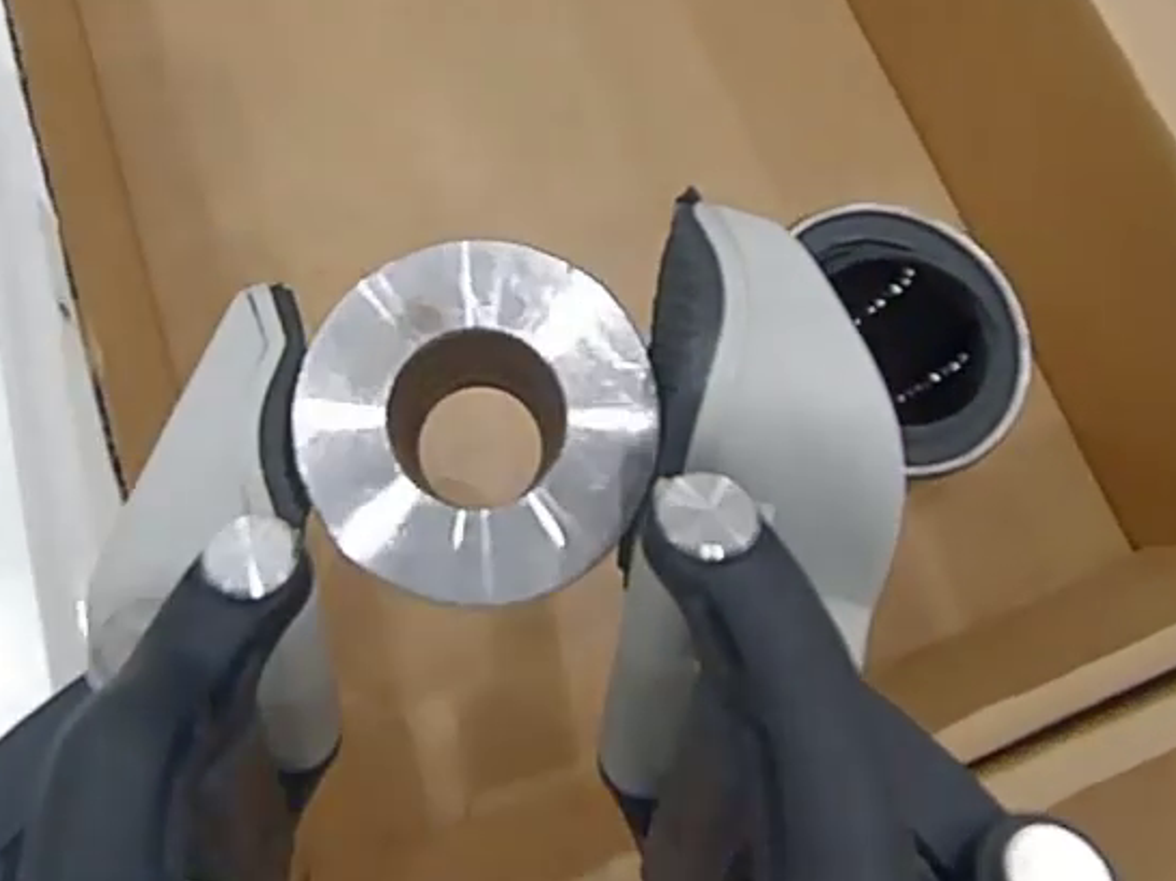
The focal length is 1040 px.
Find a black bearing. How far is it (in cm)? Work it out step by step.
Location: (916, 362)
Edge pixels: (877, 204), (994, 449)
Size in the image = sqrt((994 - 877)^2 + (449 - 204)^2) = 272 px
Real size ≈ 4.9 cm
Depth = focal length * real size / size in the image = 1040 * 4.9 / 272 = 18.7 cm
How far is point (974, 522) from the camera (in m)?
0.243
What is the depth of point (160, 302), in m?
0.247
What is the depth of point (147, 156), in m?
0.260
